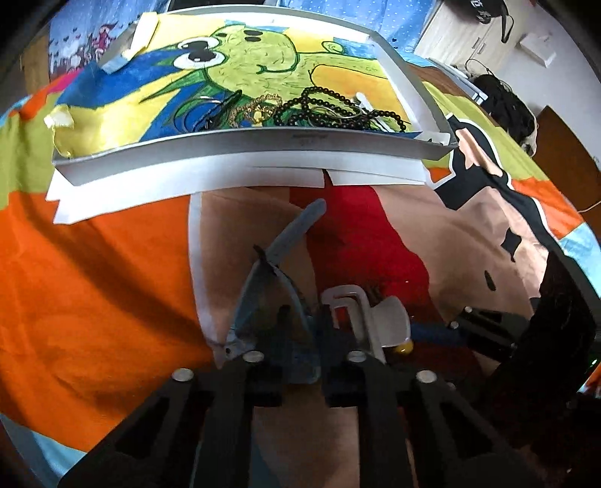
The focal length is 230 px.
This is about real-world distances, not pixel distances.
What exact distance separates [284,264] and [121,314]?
0.112 meters

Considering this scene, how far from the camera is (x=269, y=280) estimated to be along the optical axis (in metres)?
0.141

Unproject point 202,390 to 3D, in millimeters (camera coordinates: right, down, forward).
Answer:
(-34, 47, 63)

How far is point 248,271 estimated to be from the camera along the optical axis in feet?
0.481

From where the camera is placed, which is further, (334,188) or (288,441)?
(334,188)

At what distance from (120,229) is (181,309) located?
7.2 cm

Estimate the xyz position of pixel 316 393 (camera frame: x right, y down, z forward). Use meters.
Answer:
(0.008, 0.081, 0.114)

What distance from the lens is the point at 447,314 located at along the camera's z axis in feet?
0.626

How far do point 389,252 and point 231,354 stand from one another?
149 millimetres

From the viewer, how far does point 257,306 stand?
13.6 cm

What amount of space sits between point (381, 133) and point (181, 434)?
19.2 cm

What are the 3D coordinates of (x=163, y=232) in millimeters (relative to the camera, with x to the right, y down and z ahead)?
(-91, -14, 133)

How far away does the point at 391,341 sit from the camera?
0.129 m

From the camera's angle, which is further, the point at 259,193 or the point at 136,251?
the point at 259,193

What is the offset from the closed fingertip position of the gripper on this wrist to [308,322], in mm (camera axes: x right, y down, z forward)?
(4, -1, -22)

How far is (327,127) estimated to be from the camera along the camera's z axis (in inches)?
6.51

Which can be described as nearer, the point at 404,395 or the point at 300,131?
the point at 404,395

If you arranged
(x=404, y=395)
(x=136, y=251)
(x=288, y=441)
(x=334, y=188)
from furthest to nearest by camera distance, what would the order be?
(x=334, y=188)
(x=136, y=251)
(x=288, y=441)
(x=404, y=395)

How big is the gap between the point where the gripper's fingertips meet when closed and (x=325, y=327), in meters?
0.033

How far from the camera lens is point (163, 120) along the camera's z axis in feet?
0.438

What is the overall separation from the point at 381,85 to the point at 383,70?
0.050 metres

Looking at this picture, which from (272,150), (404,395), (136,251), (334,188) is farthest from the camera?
(334,188)

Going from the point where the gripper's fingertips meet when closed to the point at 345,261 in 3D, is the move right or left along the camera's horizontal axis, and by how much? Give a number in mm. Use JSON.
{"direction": "right", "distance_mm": 33}

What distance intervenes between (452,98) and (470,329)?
46.9cm

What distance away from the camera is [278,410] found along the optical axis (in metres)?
0.102

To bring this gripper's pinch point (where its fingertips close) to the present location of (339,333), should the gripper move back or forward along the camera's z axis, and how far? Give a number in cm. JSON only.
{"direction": "back", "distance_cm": 3.5}

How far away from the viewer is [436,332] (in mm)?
143
